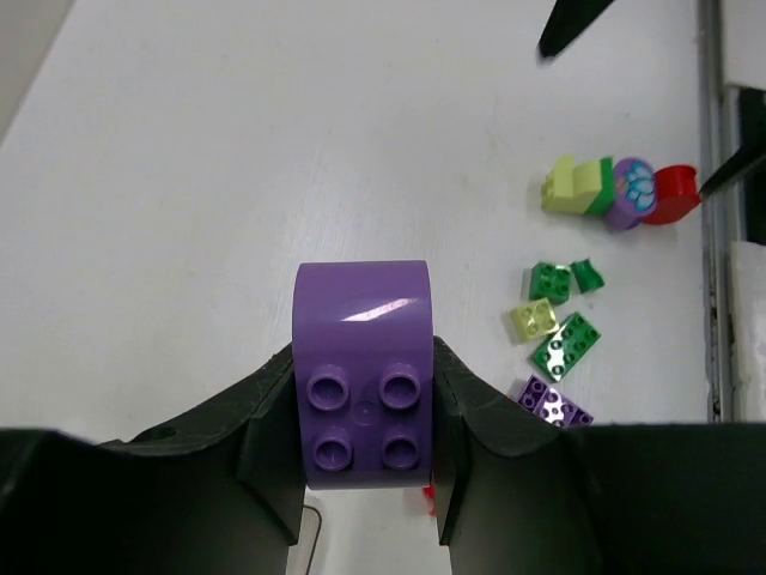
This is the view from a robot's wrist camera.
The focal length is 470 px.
Query: If the left and right halves of the photo were swapped, would the small green brick at pixel x=602, y=203 end up in the right half?
Result: no
Query: If x runs from the photo's left edge rightward, is the small green brick at pixel x=602, y=203's x minus the purple lego at pixel x=363, y=324's x negative?
Result: no
Query: From the camera's view, which side of the green lego at pixel x=565, y=347 should you push, left or right, to slide it toward the purple lego at pixel x=363, y=324?
Result: right
Query: If the robot must leave behind whichever item appears nearer the top of the photo, which of the small green brick at pixel x=602, y=203 or the purple lego at pixel x=363, y=324 does it take?
Result: the purple lego
